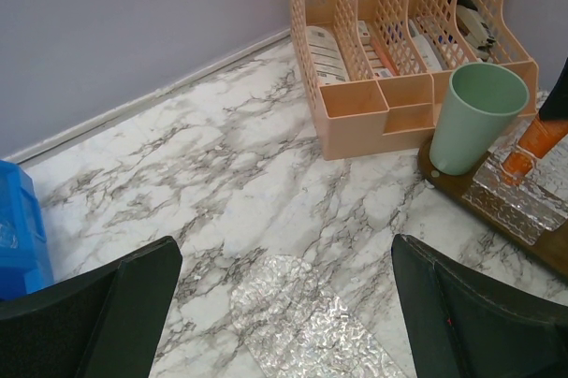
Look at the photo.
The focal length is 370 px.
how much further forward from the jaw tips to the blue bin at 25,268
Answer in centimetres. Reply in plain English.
The approach-axis offset between the TCP and the blue bin at 25,268 is 11.1 centimetres.
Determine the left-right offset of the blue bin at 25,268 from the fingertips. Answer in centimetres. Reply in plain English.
The left/right gap between the gripper fingers and the blue bin at 25,268 measures 28.7 centimetres to the left.
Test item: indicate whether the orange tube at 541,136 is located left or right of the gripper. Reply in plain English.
For alignment with the orange tube at 541,136, the direction of travel is right.
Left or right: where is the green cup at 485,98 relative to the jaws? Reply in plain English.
With respect to the fingers, the green cup at 485,98 is located on the right.
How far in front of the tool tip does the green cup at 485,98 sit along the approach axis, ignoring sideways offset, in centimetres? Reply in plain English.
Looking down the gripper's axis, the fingertips are behind the green cup at 485,98 by 30.5 centimetres.
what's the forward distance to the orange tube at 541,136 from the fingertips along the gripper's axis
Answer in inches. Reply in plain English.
Counting only the direction the gripper points, the orange tube at 541,136 is ahead of the jaw tips by 8.9 inches.
